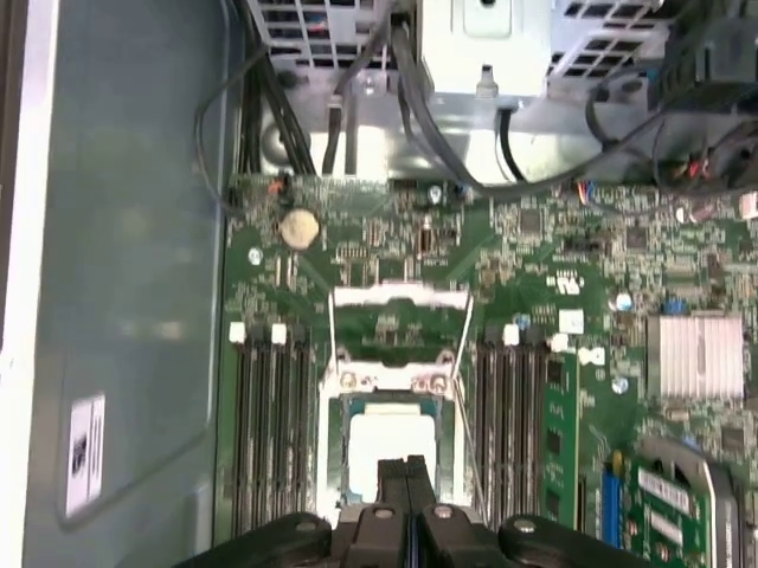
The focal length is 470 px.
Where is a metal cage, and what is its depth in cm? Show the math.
Location: (496, 47)
Endpoints: (421, 48), (550, 48)
Span in the image = 550 - 421 = 129 px
True span ≈ 4.8 cm
Depth = focal length · true span / span in the image = 470 · 4.8 / 129 = 17.5 cm
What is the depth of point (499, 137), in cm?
26.5
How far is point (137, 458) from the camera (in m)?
0.164
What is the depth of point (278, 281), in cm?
24.7
